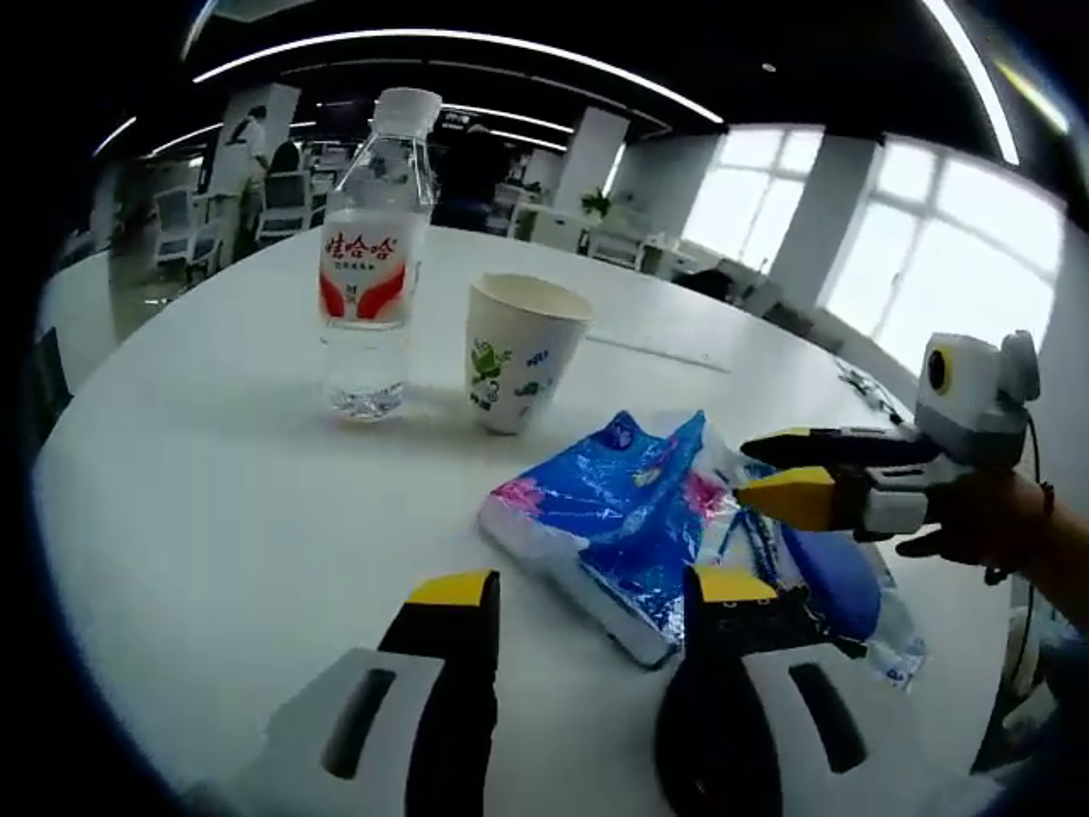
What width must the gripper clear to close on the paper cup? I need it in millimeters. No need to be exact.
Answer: Approx. 58 mm
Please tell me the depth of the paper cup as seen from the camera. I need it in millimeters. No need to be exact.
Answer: Approx. 166 mm
